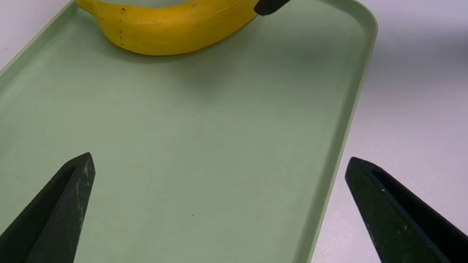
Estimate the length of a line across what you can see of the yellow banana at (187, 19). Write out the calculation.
Real size ≈ 14.3 cm
Opposite edges: (99, 24), (255, 16)
Size in the image = sqrt((255 - 99)^2 + (24 - 16)^2) = 156 px
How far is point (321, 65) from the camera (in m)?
0.327
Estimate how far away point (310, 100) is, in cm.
30.6
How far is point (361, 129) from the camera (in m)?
0.304
